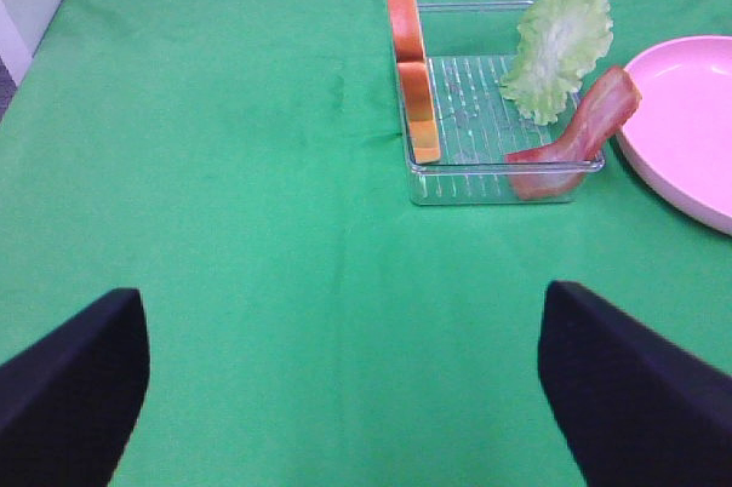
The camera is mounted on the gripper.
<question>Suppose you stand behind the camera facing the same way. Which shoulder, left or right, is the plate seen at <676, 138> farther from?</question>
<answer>Left</answer>
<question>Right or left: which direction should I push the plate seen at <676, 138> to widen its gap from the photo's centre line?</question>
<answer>Right</answer>
